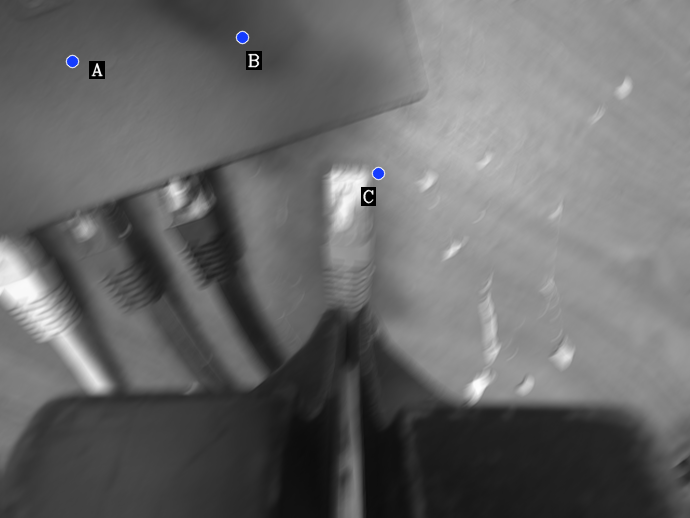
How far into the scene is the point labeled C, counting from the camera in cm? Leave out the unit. 13.7
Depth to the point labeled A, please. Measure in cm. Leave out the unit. 9.9
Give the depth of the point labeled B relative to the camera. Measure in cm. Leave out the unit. 10.0
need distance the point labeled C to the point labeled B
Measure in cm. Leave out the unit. 5.6
